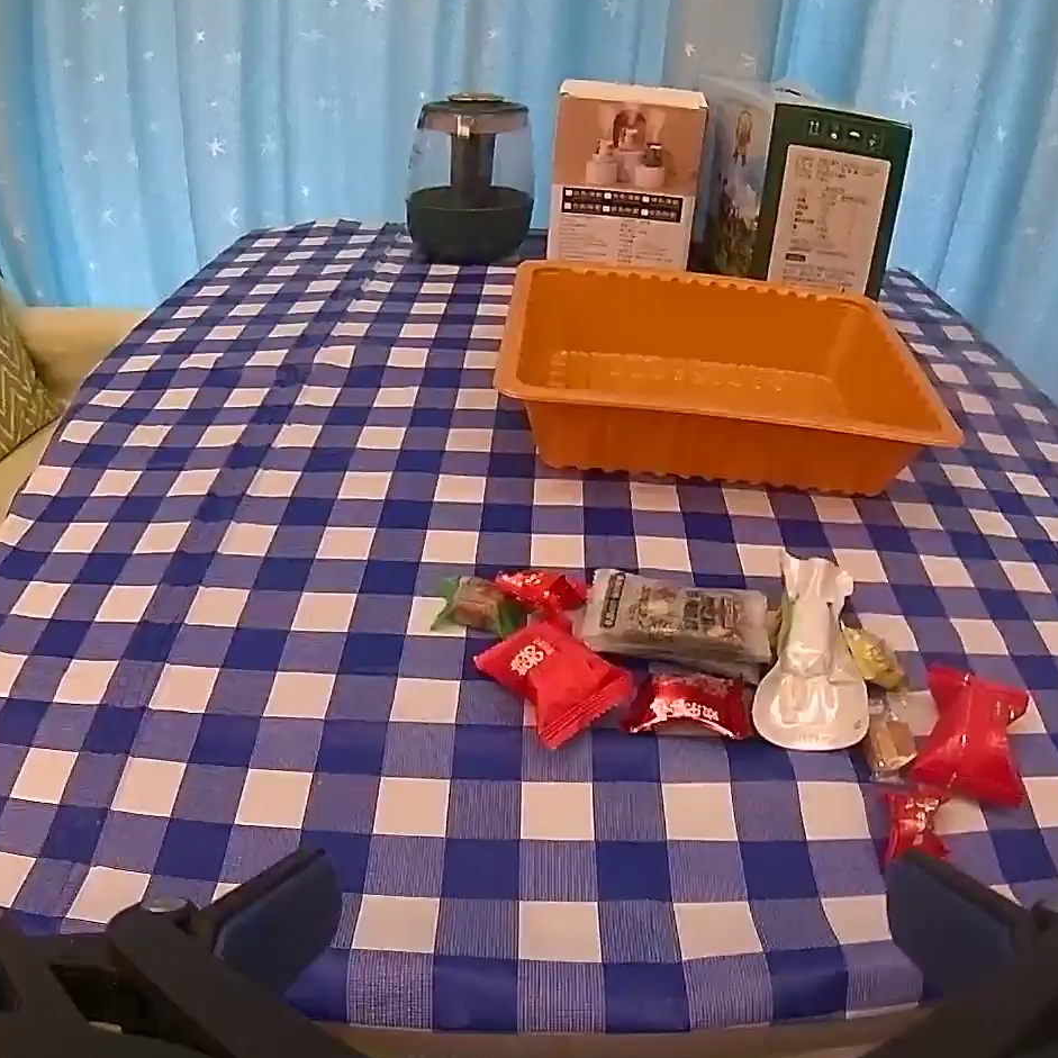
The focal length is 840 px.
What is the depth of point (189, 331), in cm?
60.7
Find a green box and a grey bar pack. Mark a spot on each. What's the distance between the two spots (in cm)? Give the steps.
Green box: at (819, 193), depth ≈ 61.8 cm
Grey bar pack: at (678, 621), depth ≈ 37.9 cm
Difference in the image plane ≈ 39.9 cm
Depth difference = 61.8 − 37.9 = 23.9 cm
Total distance = √(difference in the image plane² + depth difference²) = √(39.9² + 23.9²) = 46.5 cm
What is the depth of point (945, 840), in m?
0.325
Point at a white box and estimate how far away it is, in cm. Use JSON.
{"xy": [627, 177], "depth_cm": 67.7}
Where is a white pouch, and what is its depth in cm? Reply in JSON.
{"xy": [807, 671], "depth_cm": 36.5}
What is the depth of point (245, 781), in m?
0.315
